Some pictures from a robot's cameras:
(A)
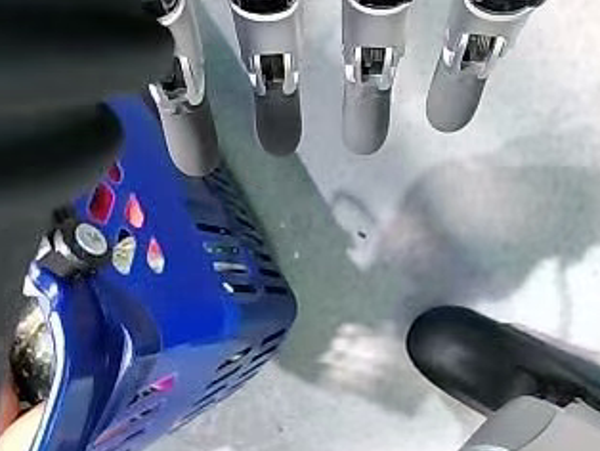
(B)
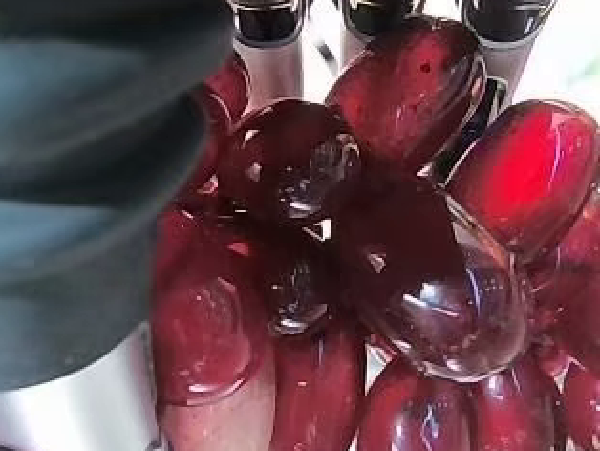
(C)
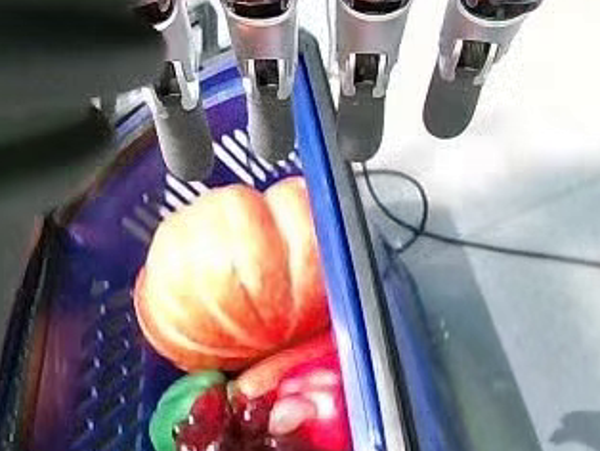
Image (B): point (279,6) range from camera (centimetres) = 12.4
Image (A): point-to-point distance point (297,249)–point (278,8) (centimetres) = 47.2
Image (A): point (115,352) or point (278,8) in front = point (278,8)
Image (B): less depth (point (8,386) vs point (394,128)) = point (8,386)
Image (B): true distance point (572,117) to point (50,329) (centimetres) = 8.5
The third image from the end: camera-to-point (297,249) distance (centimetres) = 60.5
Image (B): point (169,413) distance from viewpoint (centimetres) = 8.7
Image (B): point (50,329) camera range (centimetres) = 7.1
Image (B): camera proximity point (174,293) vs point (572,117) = point (174,293)
